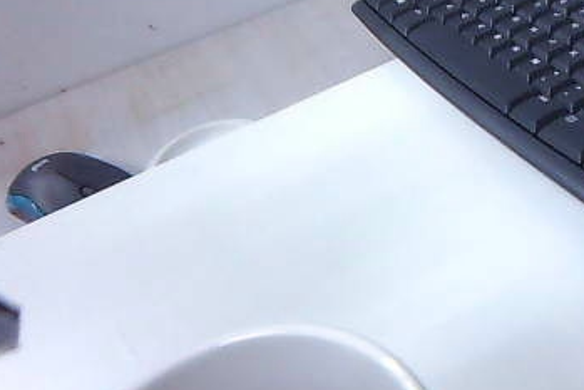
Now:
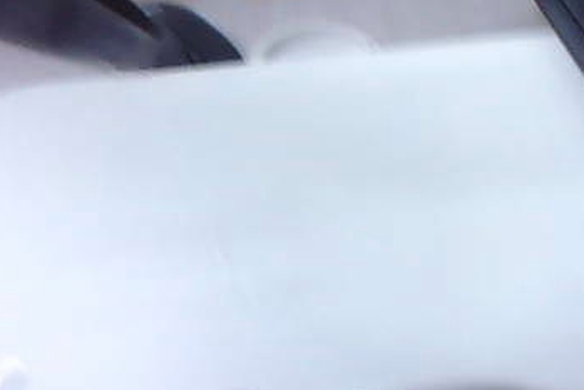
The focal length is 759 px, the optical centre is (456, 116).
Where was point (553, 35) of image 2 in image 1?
[396, 59]
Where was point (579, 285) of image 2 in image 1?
[447, 261]
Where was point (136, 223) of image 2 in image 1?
[45, 350]
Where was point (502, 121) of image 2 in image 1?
[362, 148]
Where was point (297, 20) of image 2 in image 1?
[183, 129]
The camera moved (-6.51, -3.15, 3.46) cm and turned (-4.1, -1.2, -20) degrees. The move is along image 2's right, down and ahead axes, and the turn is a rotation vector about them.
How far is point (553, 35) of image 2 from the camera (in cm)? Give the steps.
Same point in image 1: (396, 59)
Lens distortion: small
With the camera's turn undone = (396, 59) rotated by (4.1, 1.2, 20) degrees = (444, -9)
Disparity in x = 444 − 553 = -109 px
Pixels from centre = 444 − 456 = -12 px
Depth = (focal length × move right − pixels from centre × move ahead) / disparity = (759 × (-6.51) − (-12) × 3.46) / (-109) = (-4941.09 − (-41.52)) / (-109) = -4899.57 / (-109) = 45.0 cm
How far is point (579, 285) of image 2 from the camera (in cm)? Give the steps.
Same point in image 1: (447, 261)
Lens distortion: small
With the camera's turn undone = (447, 261) rotated by (4.1, 1.2, 20) degrees = (423, 197)
Disparity in x = 423 − 579 = -156 px
Pixels from centre = 423 − 456 = -33 px
Depth = (focal length × move right − pixels from centre × move ahead) / disparity = (759 × (-6.51) − (-33) × 3.46) / (-156) = (-4941.09 − (-114.18)) / (-156) = -4826.91 / (-156) = 30.9 cm
